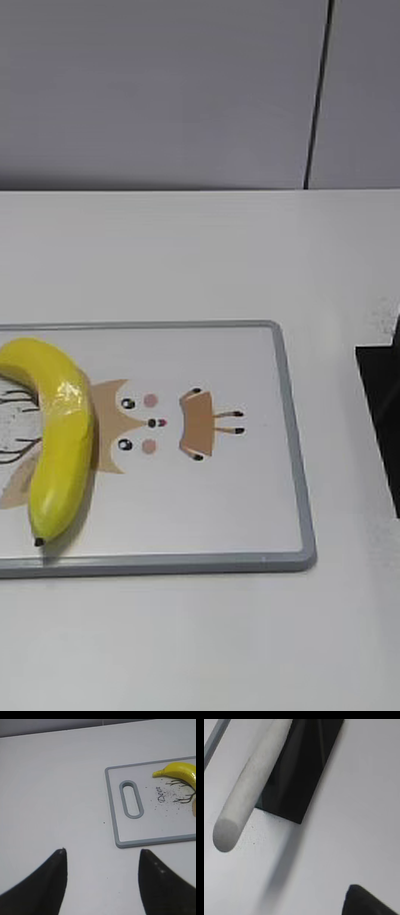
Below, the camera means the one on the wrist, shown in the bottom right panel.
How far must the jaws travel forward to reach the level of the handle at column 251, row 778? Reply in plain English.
The approach depth from the fingertips to the handle at column 251, row 778 is about 104 mm.
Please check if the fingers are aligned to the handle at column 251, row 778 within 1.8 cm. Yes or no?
no
